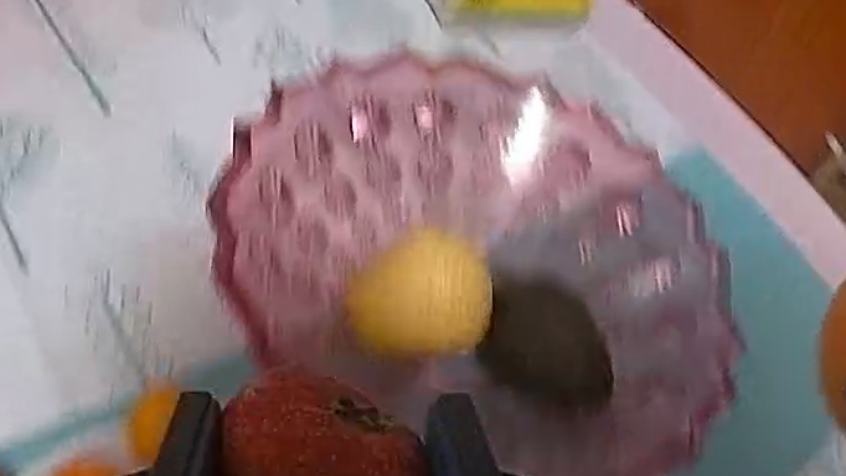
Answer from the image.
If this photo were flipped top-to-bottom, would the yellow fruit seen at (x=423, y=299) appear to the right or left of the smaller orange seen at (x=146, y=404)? right
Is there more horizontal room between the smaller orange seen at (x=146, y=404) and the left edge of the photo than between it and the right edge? no
